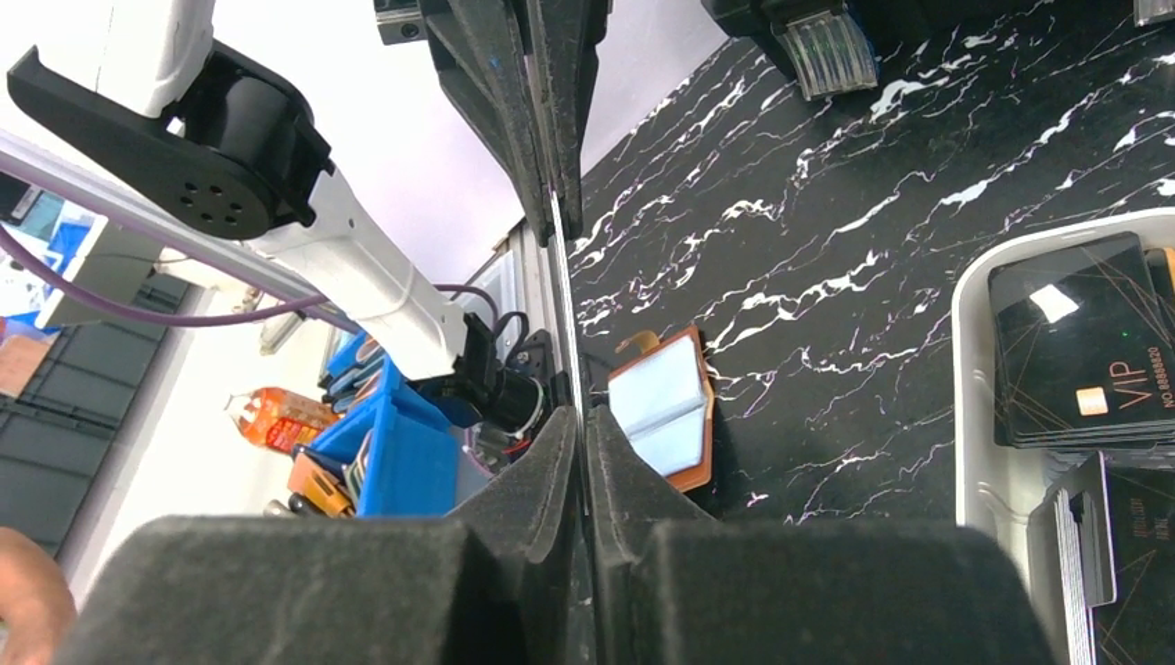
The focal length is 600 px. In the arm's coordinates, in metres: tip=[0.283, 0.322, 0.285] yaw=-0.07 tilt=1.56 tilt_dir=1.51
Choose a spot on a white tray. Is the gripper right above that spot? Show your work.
White tray: at (1001, 484)
Spot straight below the gripper: (948, 615)
Gap right in the image ≈ 0.052 m
Gap up in the image ≈ 0.045 m
Image right, in the arm's axes = (cos(yaw), sin(yaw)) = (cos(-0.07), sin(-0.07)) = (0.998, -0.070)
Image up, in the arm's axes = (-sin(yaw), cos(yaw)) = (0.070, 0.998)
Move = gap right * image right + gap up * image up = 0.052 * (0.998, -0.070) + 0.045 * (0.070, 0.998) = (0.055, 0.041) m
Target = tip + move = (0.283, 0.322) + (0.055, 0.041) = (0.338, 0.363) m
Length of the move = sqrt(0.055^2 + 0.041^2) = 0.069 m
Lined up (within 0.02 m)? 0.069 >= 0.02, so no
